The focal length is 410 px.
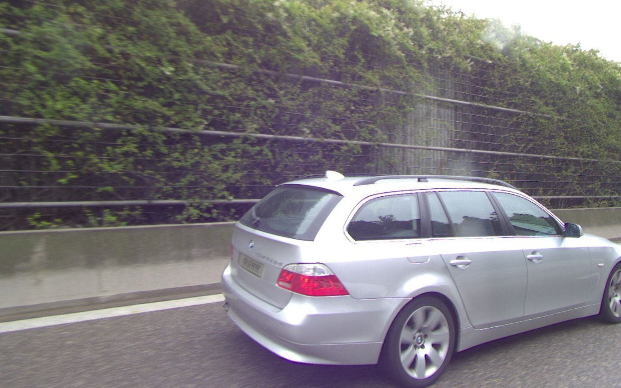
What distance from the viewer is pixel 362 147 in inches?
309

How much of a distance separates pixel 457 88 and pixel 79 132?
299 inches

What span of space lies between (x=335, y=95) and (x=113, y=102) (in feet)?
11.8

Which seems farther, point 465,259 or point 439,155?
point 439,155

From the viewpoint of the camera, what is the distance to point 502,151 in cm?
968

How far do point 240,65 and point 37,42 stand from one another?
2606 mm

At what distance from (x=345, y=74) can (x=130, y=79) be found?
3747 millimetres

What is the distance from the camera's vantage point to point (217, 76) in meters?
6.18

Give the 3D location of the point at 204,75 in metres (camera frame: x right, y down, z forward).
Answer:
(-1.58, -1.71, 6.15)

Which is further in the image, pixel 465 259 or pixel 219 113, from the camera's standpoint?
pixel 219 113

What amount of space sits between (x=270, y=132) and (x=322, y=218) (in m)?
4.13

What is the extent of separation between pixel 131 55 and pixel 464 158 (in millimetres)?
6818

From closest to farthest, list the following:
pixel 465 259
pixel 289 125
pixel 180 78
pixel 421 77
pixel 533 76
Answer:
pixel 465 259, pixel 180 78, pixel 289 125, pixel 421 77, pixel 533 76

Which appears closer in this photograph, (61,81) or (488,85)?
(61,81)

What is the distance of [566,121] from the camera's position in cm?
1081

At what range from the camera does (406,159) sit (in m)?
8.58

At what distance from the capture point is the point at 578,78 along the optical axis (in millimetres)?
10810

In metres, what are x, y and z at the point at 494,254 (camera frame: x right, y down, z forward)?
(1.58, 0.50, 3.54)

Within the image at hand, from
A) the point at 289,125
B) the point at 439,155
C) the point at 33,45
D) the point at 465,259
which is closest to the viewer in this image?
the point at 465,259

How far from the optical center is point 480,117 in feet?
31.5

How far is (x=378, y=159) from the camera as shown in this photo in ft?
26.8

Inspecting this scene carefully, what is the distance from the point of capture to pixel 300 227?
2559 millimetres

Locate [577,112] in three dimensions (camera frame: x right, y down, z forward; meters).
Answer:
(7.13, -2.08, 10.77)
